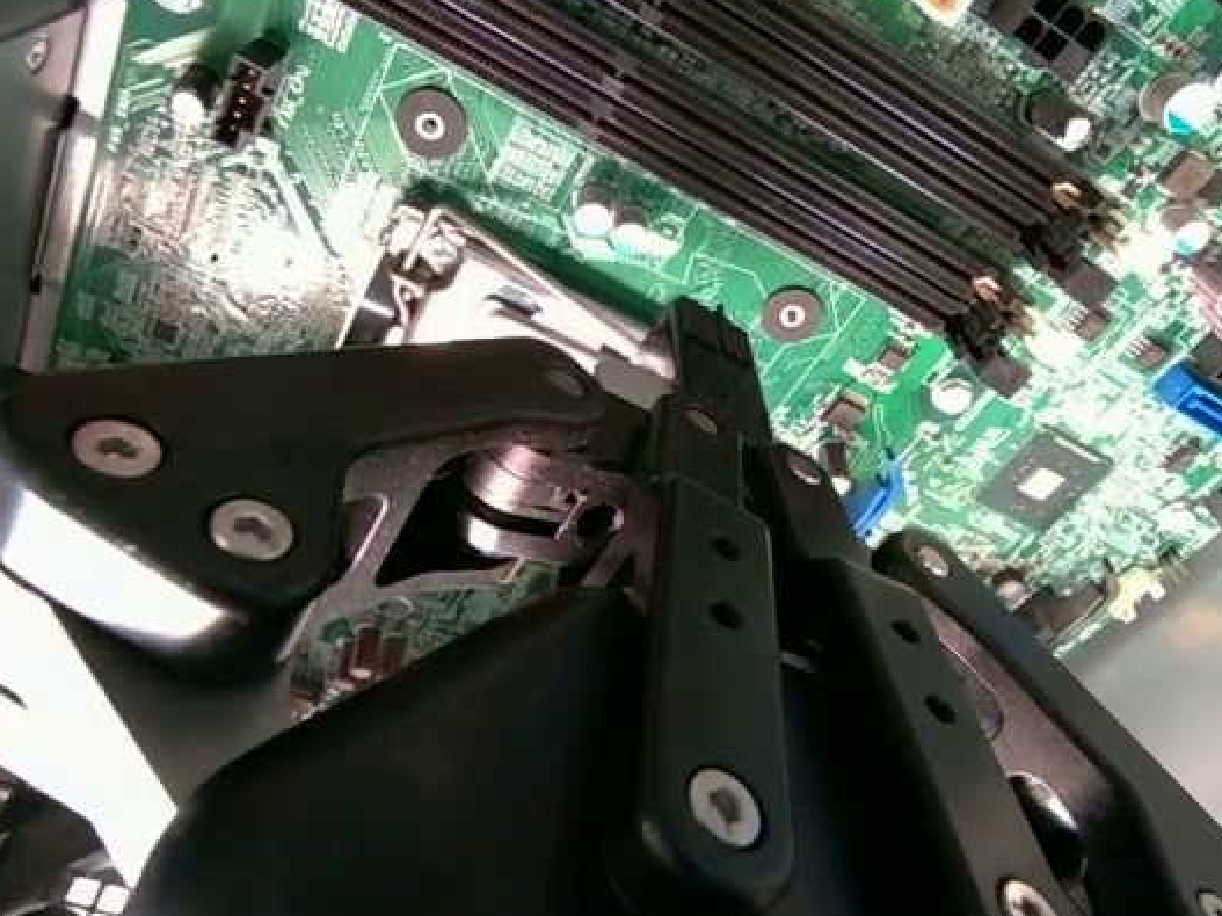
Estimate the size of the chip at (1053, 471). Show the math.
Physical span ≈ 2.2 cm
Edges: (1007, 516), (1081, 445)
Span in pixels = sqrt((1081 - 1007)^2 + (516 - 445)^2) = 103 px
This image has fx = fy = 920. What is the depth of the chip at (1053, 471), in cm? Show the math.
Depth = focal length * physical span / span in pixels = 920 * 2.2 / 103 = 19.7 cm
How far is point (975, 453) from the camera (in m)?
0.198
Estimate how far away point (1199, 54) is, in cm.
14.9
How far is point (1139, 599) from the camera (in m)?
0.219
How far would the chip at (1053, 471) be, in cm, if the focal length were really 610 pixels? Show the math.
Depth = focal length * physical span / span in pixels = 610 * 2.2 / 103 = 13.0 cm
